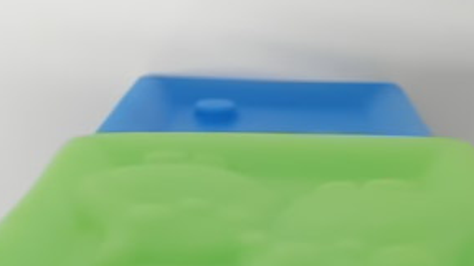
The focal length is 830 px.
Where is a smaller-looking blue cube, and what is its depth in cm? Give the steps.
Pixel: (162, 104)
Endpoints: (120, 103), (414, 107)
Size in the image = sqrt((414 - 120)**2 + (107 - 103)**2) = 294 px
True size ~ 5.5 cm
Distance = focal length * true size / size in the image = 830 * 5.5 / 294 = 15.5 cm
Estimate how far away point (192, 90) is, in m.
0.161
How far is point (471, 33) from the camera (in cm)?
16.6
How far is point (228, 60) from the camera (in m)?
0.167
